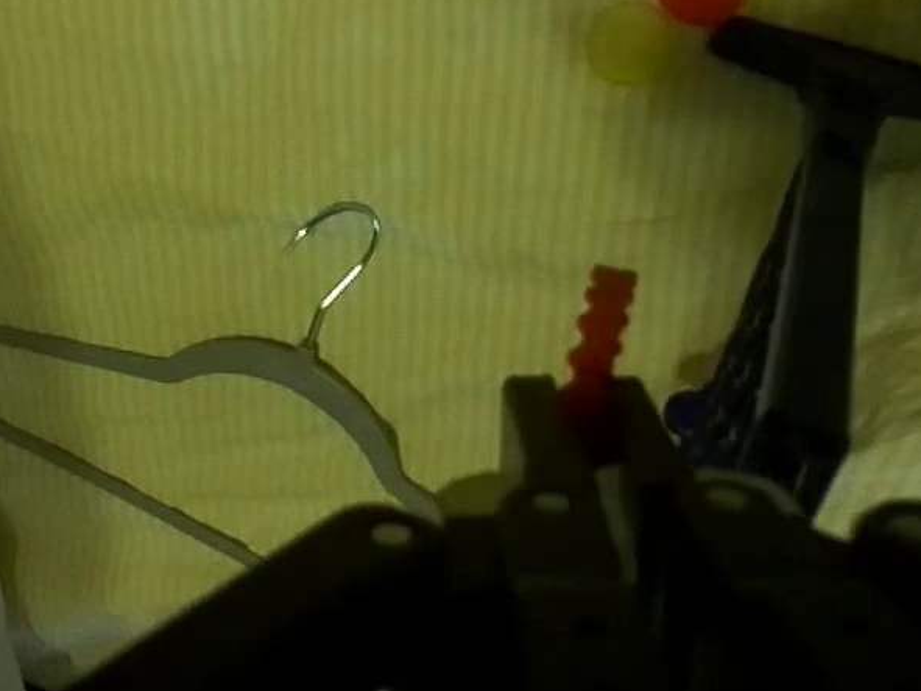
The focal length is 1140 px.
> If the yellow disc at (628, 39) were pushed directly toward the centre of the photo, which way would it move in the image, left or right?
Left
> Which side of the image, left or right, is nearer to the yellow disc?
Right
